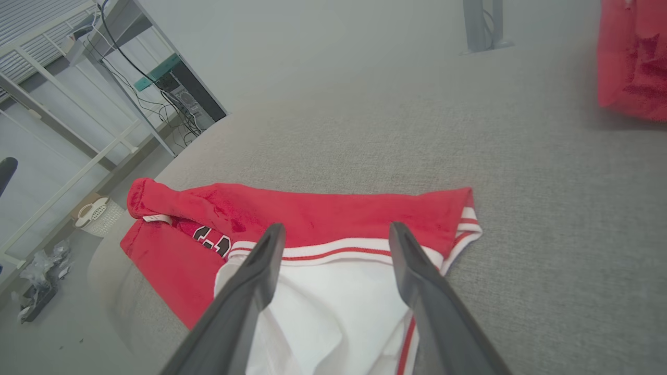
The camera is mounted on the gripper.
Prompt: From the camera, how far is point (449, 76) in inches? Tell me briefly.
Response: 11.5 inches or so.

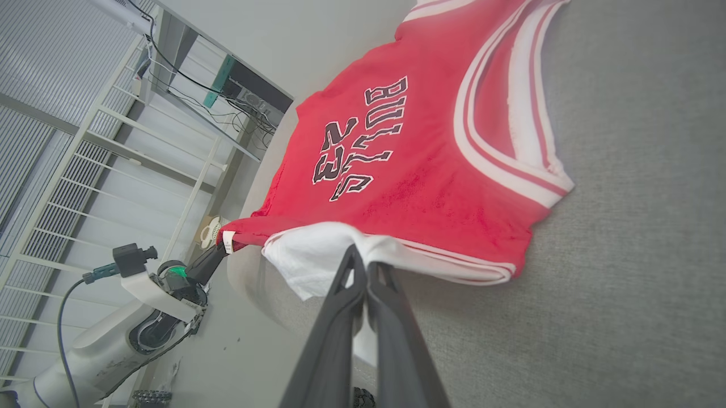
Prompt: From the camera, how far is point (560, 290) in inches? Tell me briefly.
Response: 5.0 inches or so.

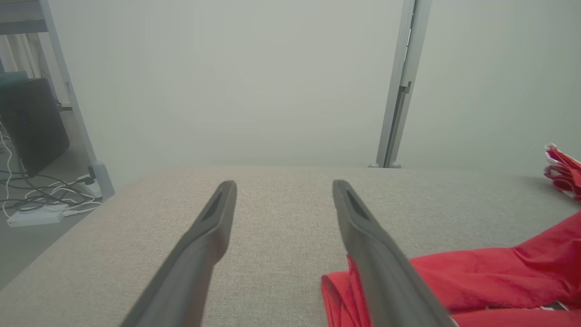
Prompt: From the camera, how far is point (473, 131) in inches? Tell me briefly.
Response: 30.2 inches or so.

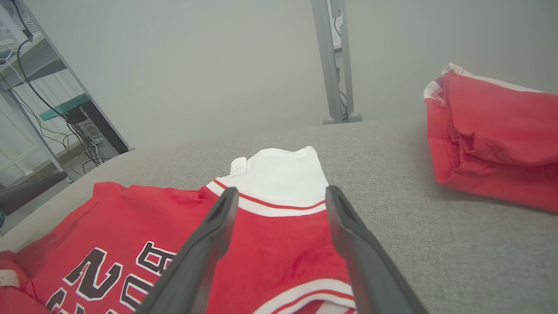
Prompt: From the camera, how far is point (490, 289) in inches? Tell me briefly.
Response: 4.7 inches or so.

